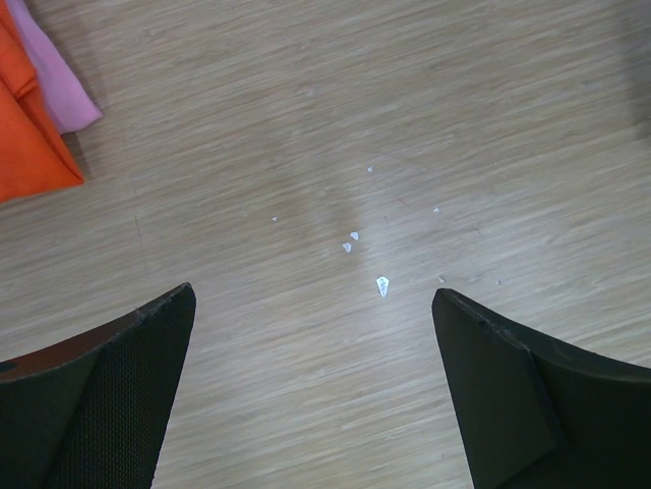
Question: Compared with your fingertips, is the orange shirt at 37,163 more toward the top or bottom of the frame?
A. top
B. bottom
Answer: A

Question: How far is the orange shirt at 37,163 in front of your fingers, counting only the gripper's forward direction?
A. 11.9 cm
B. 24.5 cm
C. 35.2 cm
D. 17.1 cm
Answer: A

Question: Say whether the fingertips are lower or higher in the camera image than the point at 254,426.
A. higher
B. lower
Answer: A

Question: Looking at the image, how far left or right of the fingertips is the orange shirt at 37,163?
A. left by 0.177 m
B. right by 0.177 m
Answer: A

